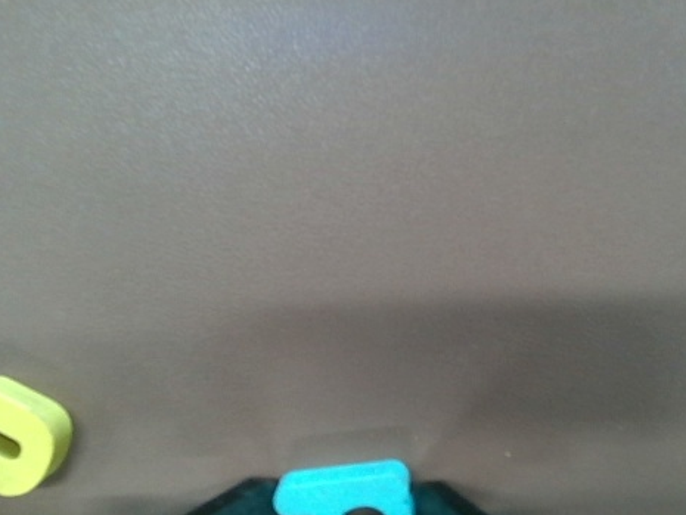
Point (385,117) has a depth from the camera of 13 cm.
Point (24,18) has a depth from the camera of 13 cm.
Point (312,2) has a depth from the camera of 13 cm.
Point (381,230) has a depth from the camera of 13 cm.
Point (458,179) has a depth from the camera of 13 cm.
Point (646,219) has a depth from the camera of 12 cm.
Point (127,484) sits 14 cm from the camera.
